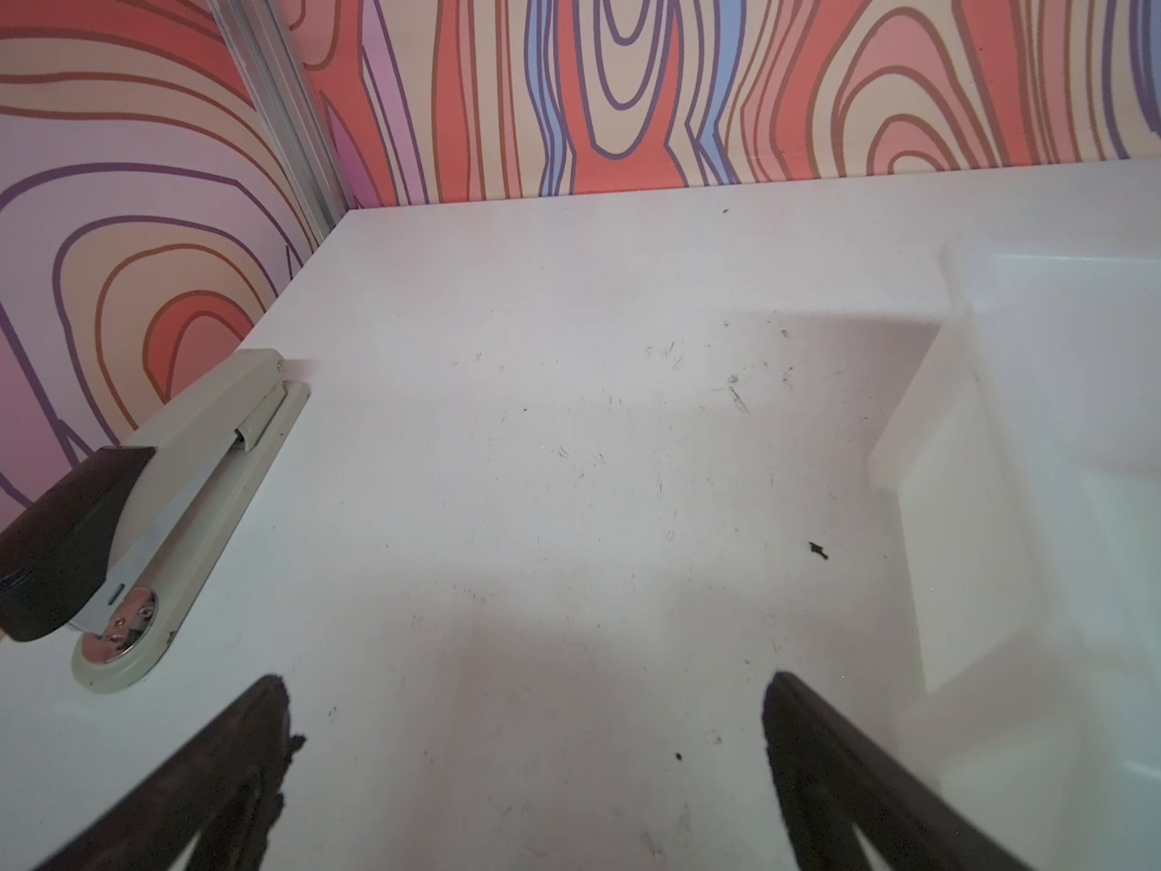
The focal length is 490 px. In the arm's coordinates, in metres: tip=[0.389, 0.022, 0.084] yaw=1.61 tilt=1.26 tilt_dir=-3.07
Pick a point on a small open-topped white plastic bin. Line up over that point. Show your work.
Small open-topped white plastic bin: pixel (1045, 455)
Spot straight below the gripper: (553, 796)
Error right in the image ~ 0.118 m
Error up in the image ~ 0.038 m
Image right, in the arm's axes = (cos(yaw), sin(yaw)) = (cos(1.61), sin(1.61)) = (-0.039, 0.999)
Image up, in the arm's axes = (-sin(yaw), cos(yaw)) = (-0.999, -0.039)
Move = error right * image right + error up * image up = 0.118 * (-0.039, 0.999) + 0.038 * (-0.999, -0.039) = (-0.043, 0.116) m
Goal = tip + move = (0.389, 0.022) + (-0.043, 0.116) = (0.346, 0.138) m
Length of the move = sqrt((-0.043)**2 + 0.116**2) = 0.124 m
Lined up before moving (within 0.02 m)? 0.124 >= 0.02, so no
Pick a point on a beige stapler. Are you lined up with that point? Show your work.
Beige stapler: pixel (102, 560)
Spot straight below the gripper: (553, 796)
Error right in the image ~ -0.155 m
Error up in the image ~ 0.064 m
Image right, in the arm's axes = (cos(yaw), sin(yaw)) = (cos(1.61), sin(1.61)) = (-0.039, 0.999)
Image up, in the arm's axes = (-sin(yaw), cos(yaw)) = (-0.999, -0.039)
Move = error right * image right + error up * image up = -0.155 * (-0.039, 0.999) + 0.064 * (-0.999, -0.039) = (-0.058, -0.157) m
Goal = tip + move = (0.389, 0.022) + (-0.058, -0.157) = (0.331, -0.135) m
Length of the move = sqrt((-0.058)**2 + (-0.157)**2) = 0.167 m
Lined up (within 0.02 m)? 0.167 >= 0.02, so no
